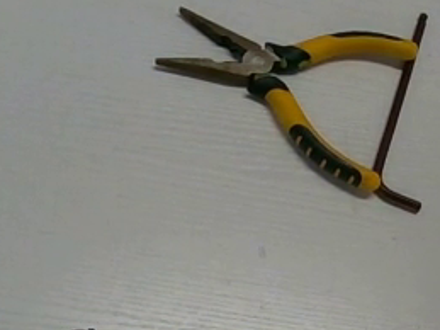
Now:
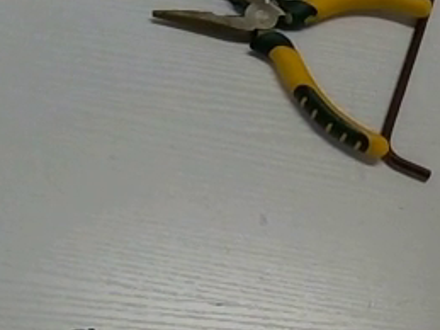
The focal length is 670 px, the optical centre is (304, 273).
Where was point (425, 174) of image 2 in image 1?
[416, 206]
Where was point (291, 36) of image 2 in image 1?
[286, 80]
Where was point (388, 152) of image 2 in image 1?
[380, 186]
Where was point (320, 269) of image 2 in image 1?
[317, 298]
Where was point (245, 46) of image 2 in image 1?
[242, 90]
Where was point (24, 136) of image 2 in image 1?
[35, 177]
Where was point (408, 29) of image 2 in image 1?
[396, 71]
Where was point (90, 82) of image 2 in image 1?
[97, 126]
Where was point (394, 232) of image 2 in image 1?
[388, 261]
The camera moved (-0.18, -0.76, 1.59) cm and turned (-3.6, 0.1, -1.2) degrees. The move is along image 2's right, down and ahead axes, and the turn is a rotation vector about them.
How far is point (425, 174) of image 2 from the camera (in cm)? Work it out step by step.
Same point in image 1: (416, 206)
Lens distortion: small
Without the rotation = (416, 206) rotated by (3.6, -0.1, 1.2) degrees = (418, 166)
Disparity in y = 166 − 174 = -8 px, too small to triangulate
Estimated depth ≈ 38.3 cm
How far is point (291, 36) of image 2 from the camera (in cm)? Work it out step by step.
Same point in image 1: (286, 80)
Lens distortion: small
Without the rotation = (286, 80) rotated by (3.6, -0.1, 1.2) degrees = (289, 33)
Disparity in y = 33 − 36 = -3 px, too small to triangulate
Estimated depth ≈ 39.1 cm
